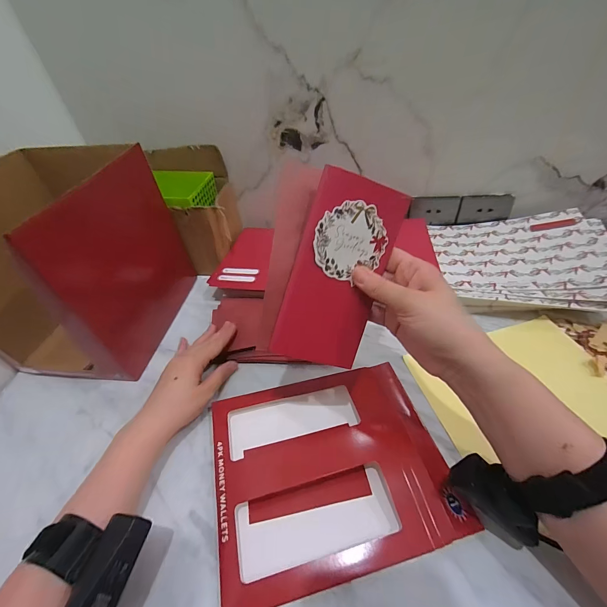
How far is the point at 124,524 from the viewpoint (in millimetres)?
251

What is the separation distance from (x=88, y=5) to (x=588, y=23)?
663 millimetres

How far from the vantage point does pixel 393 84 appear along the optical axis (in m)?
0.44

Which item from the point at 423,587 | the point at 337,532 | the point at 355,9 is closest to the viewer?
the point at 423,587

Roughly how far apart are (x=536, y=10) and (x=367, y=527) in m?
0.64

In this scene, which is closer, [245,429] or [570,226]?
[245,429]

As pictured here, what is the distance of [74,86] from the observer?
495 millimetres

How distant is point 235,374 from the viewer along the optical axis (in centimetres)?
41.4

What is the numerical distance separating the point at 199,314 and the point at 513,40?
591mm

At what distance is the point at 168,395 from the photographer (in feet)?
1.12

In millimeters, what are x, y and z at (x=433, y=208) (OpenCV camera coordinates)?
(234, -171, 549)

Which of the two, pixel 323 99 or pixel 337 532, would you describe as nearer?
pixel 337 532

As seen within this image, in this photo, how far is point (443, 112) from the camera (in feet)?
1.50

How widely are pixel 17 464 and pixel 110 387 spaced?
4.70 inches

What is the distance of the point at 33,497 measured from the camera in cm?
33.2

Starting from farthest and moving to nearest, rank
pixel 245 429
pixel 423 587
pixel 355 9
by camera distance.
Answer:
pixel 355 9 → pixel 245 429 → pixel 423 587

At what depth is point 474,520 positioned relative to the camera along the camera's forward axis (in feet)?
0.91

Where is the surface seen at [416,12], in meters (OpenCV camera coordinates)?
(0.143, -0.368, 0.385)

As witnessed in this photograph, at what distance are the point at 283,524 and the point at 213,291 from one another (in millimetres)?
372

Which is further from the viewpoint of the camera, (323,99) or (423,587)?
(323,99)

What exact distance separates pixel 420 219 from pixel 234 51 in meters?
0.39

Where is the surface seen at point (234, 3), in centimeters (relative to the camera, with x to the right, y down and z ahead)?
(-9.2, -39.8, 40.4)

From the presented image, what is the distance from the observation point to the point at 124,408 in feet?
1.30
